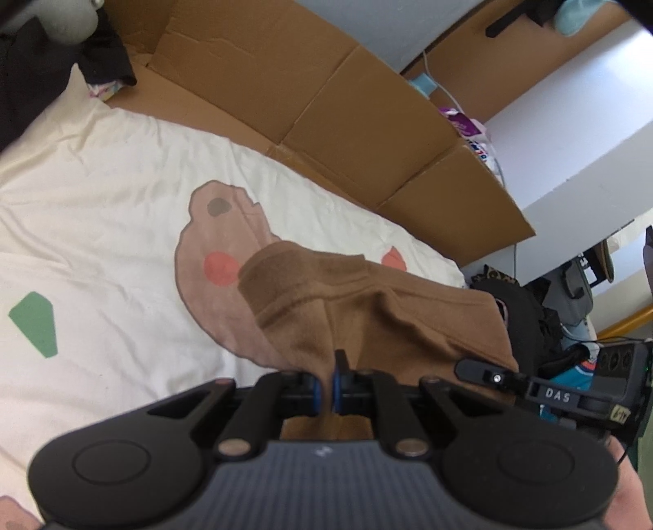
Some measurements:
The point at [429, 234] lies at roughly 19 inches from the camera.
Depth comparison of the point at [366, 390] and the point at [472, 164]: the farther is the point at [472, 164].
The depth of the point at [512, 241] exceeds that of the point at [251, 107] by 3 inches.
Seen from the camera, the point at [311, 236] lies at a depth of 14 inches.
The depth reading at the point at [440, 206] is 17 inches.
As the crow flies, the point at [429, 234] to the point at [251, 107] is 14 inches.
